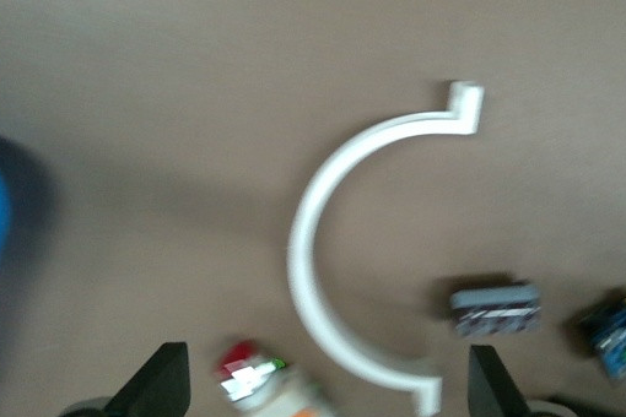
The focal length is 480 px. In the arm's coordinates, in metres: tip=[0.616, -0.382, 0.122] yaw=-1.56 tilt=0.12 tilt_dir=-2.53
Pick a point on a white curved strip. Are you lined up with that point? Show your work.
White curved strip: pixel (302, 259)
Going straight down, the gripper lands at: (327, 258)
Offset right in the image ≈ -0.013 m
Offset up in the image ≈ 0.008 m
Image right, in the arm's axes = (cos(yaw), sin(yaw)) = (cos(-1.56), sin(-1.56)) = (0.011, -1.000)
Image up, in the arm's axes = (-sin(yaw), cos(yaw)) = (1.000, 0.011)
Move = offset right × image right + offset up × image up = -0.013 × (0.011, -1.000) + 0.008 × (1.000, 0.011) = (0.008, 0.013) m
Goal = tip + move = (0.616, -0.382) + (0.008, 0.013) = (0.624, -0.369) m
Length of the move = √(0.008² + 0.013²) = 0.015 m
Lined up (within 0.02 m)? 0.015 < 0.02, so yes
